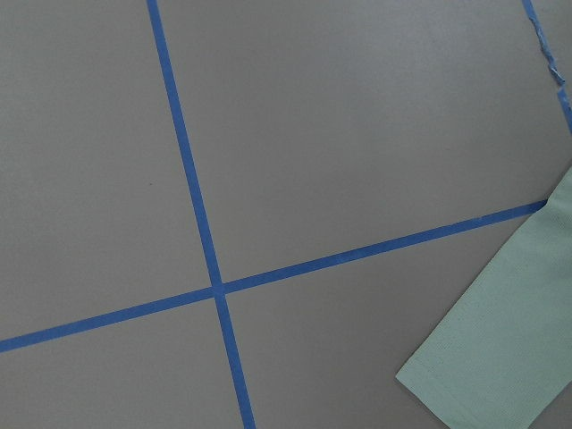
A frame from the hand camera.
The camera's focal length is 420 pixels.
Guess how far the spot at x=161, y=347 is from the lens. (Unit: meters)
Looks like 0.371m.

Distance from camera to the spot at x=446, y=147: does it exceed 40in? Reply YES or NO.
NO

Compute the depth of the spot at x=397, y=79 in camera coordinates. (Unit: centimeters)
The camera is 43.0cm from the spot at x=397, y=79.

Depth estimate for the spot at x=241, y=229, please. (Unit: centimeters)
I'd say 39.3cm.

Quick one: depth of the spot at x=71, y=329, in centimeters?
The depth is 36.7cm.

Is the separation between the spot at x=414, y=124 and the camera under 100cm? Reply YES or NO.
YES

